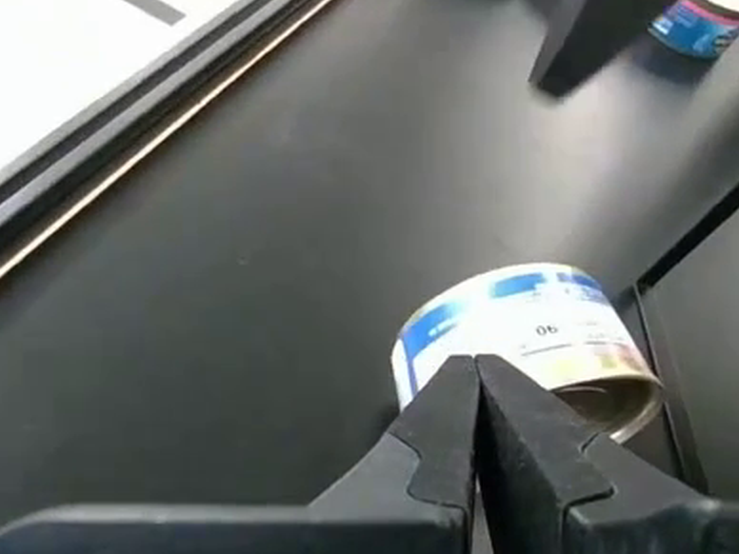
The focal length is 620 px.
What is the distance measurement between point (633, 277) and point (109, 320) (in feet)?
0.787

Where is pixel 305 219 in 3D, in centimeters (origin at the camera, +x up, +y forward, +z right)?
(2.6, 28.1, -2.8)

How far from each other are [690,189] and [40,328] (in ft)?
1.110

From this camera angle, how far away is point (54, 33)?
4.725ft

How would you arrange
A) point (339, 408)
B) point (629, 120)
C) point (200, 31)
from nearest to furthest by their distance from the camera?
point (339, 408)
point (200, 31)
point (629, 120)

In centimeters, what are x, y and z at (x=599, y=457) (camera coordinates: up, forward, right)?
(-2.0, 6.5, 2.5)

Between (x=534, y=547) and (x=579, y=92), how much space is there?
0.365 metres

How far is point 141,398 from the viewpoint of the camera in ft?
0.732

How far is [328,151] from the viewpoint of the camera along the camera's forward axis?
1.004ft

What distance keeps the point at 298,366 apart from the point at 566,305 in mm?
109

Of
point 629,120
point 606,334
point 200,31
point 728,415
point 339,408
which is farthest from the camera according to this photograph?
point 629,120

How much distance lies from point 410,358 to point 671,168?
0.259m

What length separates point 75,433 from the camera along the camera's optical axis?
0.697 feet

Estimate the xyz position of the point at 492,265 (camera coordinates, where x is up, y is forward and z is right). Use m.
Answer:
(0.005, 0.289, 0.058)

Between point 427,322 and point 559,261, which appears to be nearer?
point 427,322

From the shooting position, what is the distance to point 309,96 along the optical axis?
0.325 metres

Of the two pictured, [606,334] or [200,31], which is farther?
[200,31]

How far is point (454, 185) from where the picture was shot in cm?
31.2

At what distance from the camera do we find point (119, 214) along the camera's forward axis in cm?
26.2

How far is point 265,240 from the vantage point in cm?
27.0

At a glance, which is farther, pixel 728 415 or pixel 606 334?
pixel 728 415

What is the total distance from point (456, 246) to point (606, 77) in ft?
0.647

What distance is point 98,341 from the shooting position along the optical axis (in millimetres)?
231
